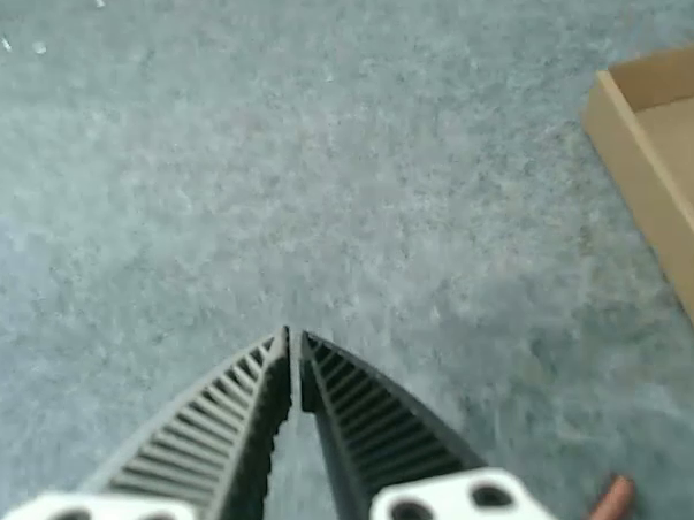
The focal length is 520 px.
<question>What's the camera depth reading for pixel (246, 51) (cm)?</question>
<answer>39.7 centimetres from the camera.</answer>
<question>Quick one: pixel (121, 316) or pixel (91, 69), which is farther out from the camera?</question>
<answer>pixel (91, 69)</answer>
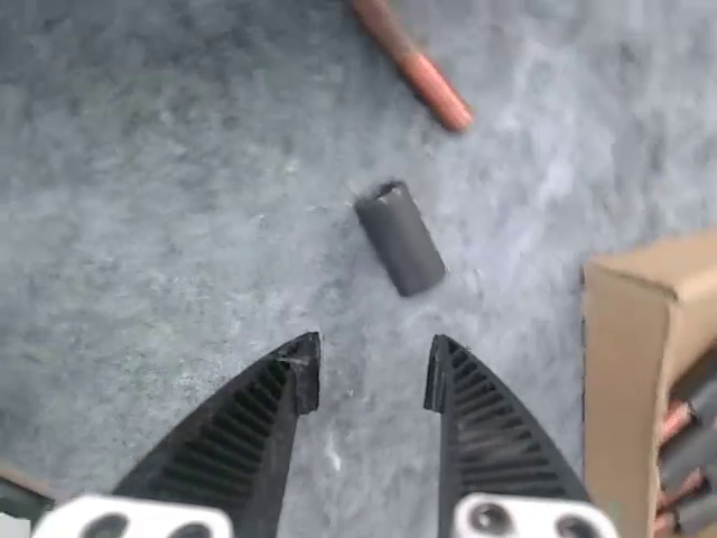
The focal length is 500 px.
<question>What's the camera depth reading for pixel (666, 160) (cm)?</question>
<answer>20.2 centimetres from the camera.</answer>
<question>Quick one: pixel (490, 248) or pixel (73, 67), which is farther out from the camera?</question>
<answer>pixel (490, 248)</answer>
